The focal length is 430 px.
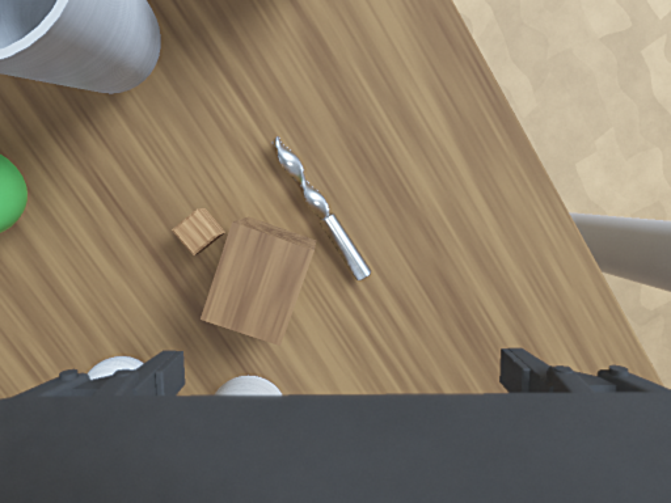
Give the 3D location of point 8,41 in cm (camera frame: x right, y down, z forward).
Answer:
(-16.0, -10.3, 21.0)

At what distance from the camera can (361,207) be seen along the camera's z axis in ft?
0.867

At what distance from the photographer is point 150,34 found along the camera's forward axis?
8.95 inches

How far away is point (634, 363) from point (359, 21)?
278 mm

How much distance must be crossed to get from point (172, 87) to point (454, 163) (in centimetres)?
17.4

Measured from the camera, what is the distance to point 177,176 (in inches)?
10.20

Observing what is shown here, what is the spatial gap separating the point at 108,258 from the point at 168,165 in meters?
0.069

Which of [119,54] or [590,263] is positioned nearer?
[119,54]

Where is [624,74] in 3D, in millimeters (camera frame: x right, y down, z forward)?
(602, -370, 894)

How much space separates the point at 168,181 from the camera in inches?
10.22

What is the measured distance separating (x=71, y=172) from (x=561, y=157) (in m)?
0.930

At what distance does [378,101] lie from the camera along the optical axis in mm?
256

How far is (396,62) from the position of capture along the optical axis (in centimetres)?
25.3

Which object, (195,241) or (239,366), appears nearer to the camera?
(195,241)

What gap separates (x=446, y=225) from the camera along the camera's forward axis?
0.267 m

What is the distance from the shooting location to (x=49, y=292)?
267 millimetres
